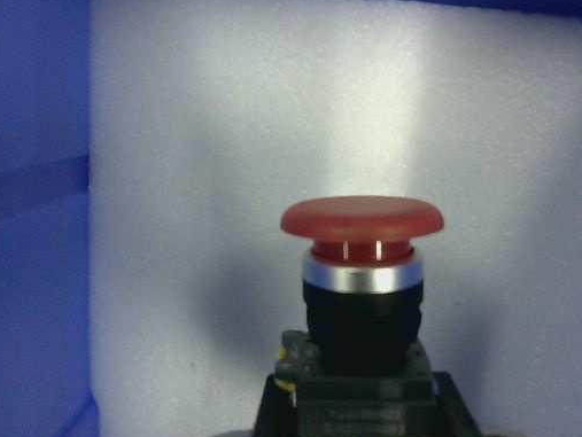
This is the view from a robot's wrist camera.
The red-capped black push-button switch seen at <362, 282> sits 12.8 cm from the camera.
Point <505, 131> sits 15.5 cm from the camera.
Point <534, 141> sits 15.5 cm from the camera.
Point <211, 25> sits 15.7 cm from the camera.
